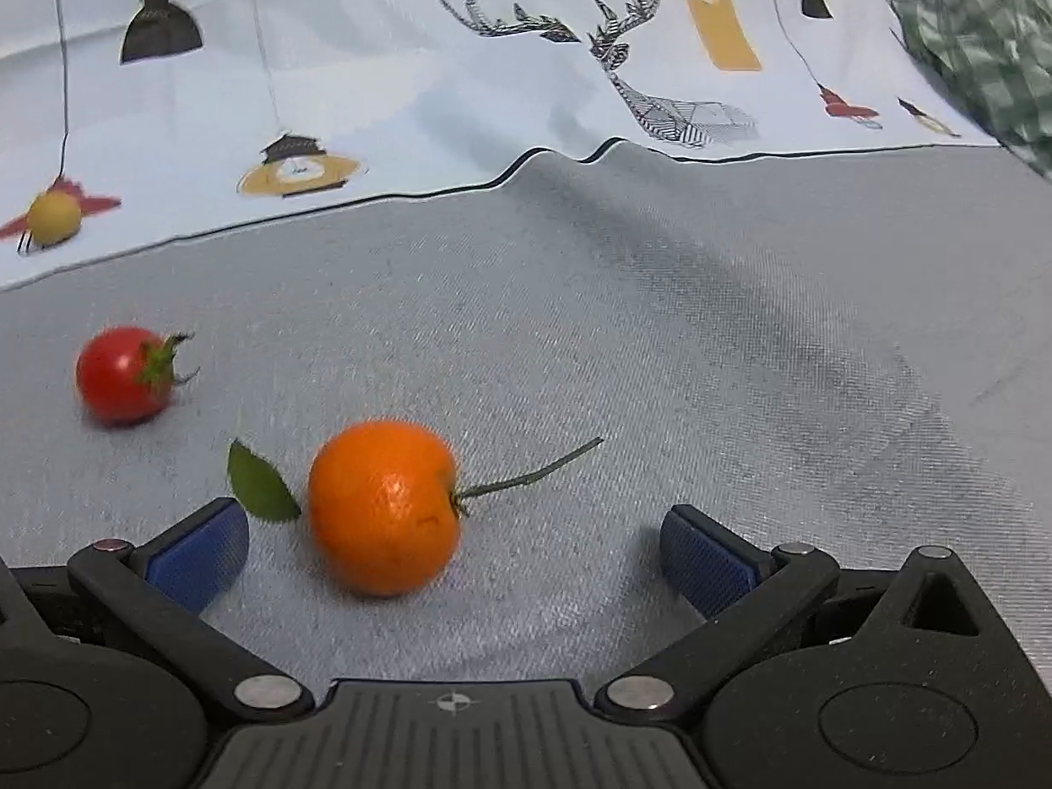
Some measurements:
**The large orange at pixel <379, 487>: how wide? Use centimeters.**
3.1 centimeters.

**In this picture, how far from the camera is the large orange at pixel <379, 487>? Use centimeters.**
12.6 centimeters.

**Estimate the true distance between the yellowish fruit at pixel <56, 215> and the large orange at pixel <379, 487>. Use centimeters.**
23.9 centimeters.

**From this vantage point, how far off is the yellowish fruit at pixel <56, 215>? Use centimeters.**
25.5 centimeters.

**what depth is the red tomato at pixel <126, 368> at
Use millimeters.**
165 millimeters.

